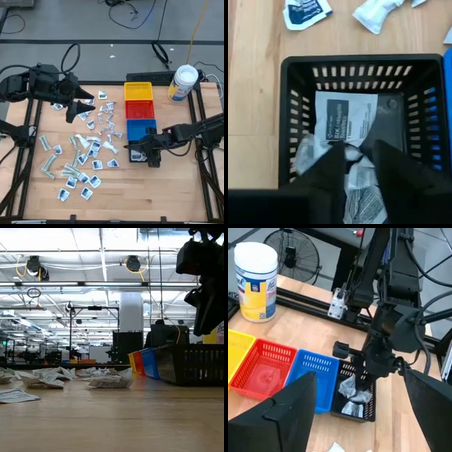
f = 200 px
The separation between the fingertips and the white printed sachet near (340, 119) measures 6.6 centimetres.
